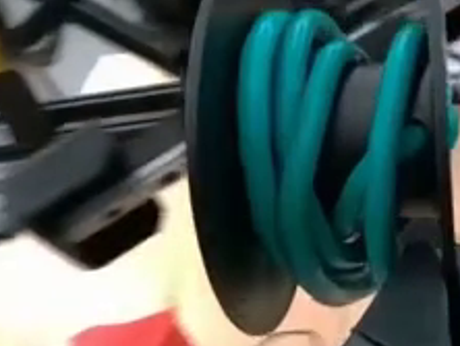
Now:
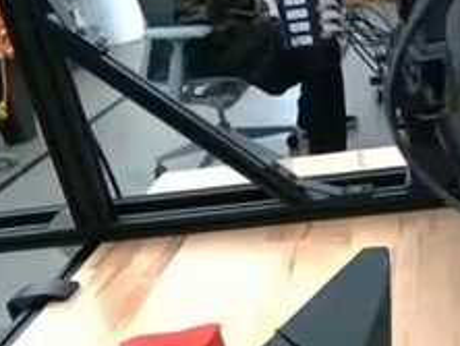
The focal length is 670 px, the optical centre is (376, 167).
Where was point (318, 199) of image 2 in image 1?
hidden
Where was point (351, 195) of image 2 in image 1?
hidden
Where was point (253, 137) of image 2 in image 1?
out of view
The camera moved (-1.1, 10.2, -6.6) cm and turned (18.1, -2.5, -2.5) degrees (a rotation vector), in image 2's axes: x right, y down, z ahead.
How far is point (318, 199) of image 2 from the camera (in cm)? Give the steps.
Same point in image 1: hidden, so can't triangulate
Depth by eye ≈ 66.8 cm
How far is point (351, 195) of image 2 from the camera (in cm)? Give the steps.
Same point in image 1: hidden, so can't triangulate
Depth by eye ≈ 66.4 cm
